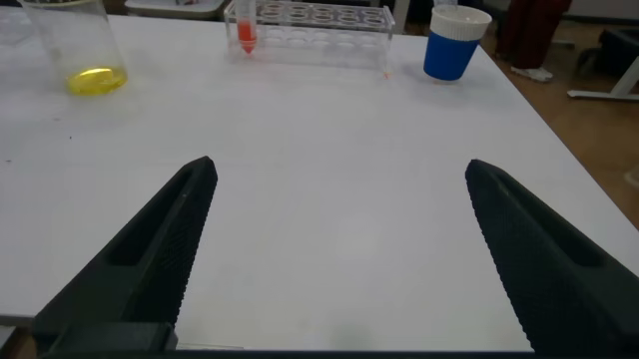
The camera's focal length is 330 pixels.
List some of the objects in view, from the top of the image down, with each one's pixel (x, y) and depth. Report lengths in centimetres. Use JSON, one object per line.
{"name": "blue paper cup", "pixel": [456, 32], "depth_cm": 42.2}
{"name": "clear plastic tube rack", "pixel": [344, 36], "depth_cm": 48.0}
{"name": "clear beaker", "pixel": [78, 39], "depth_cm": 36.8}

